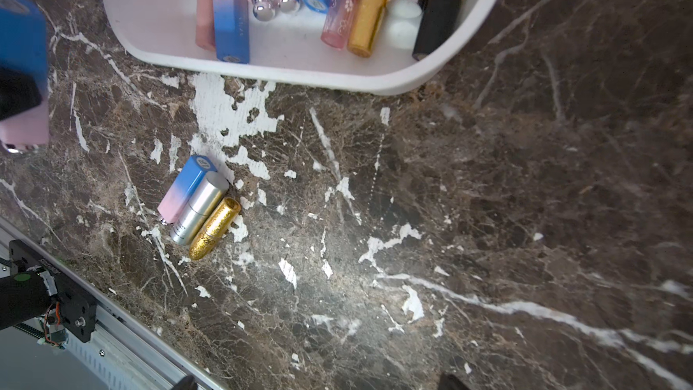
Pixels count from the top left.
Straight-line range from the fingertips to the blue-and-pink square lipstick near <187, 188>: 0.20 metres.
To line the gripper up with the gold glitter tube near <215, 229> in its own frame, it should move 0.10 metres to the left and 0.03 metres down.
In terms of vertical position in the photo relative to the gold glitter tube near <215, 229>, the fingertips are further down.
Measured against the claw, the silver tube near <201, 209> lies left.
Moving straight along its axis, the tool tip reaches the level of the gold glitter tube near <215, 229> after 0.15 metres.
